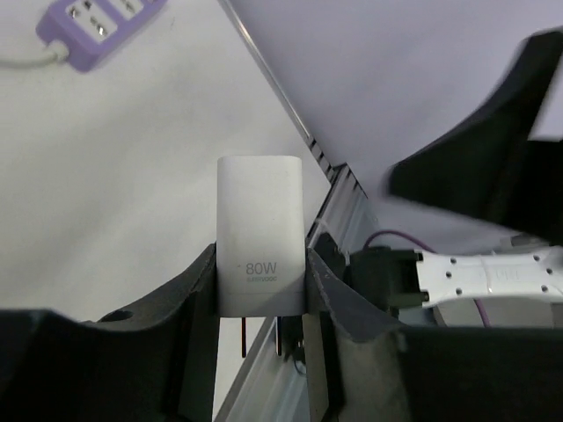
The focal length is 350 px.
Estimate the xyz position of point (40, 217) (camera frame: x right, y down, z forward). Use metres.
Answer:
(-0.183, 0.003, 0.261)

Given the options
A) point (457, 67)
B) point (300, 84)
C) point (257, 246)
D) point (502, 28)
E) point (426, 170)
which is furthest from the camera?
point (300, 84)

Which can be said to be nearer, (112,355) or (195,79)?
(112,355)

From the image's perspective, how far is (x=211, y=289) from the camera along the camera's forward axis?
0.357 ft

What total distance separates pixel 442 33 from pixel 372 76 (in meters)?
0.114

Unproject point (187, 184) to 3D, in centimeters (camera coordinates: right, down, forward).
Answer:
(-10.2, -3.2, 37.9)

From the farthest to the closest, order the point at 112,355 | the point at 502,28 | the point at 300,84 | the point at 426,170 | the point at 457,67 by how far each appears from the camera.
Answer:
1. the point at 300,84
2. the point at 457,67
3. the point at 502,28
4. the point at 426,170
5. the point at 112,355

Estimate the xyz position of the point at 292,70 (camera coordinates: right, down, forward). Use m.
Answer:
(0.022, -0.251, 0.604)

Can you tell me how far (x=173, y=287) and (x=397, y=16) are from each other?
0.543 m

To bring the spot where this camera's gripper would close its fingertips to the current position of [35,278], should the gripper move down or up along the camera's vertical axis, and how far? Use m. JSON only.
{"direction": "down", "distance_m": 0.030}

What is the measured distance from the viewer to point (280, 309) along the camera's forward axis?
115 mm

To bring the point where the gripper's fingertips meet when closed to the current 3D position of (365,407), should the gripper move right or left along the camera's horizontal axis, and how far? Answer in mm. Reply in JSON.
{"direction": "right", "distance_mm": 19}

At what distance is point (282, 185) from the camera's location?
125mm

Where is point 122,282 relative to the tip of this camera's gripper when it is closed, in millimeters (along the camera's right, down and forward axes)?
(-131, 43, 148)

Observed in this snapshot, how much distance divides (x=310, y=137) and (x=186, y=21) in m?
0.295

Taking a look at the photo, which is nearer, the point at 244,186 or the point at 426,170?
the point at 244,186

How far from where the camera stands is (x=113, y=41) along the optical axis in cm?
31.3

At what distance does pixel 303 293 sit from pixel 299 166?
0.153 ft

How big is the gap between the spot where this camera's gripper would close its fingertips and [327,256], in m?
0.404

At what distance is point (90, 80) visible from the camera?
0.319 metres

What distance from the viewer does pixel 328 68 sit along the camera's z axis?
0.580 metres

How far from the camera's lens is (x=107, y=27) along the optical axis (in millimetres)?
311

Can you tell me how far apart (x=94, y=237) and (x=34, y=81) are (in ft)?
0.453

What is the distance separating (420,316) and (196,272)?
79.9 centimetres

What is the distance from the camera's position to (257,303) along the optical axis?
0.115m

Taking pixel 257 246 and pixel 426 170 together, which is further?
pixel 426 170

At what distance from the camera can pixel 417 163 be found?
0.153m
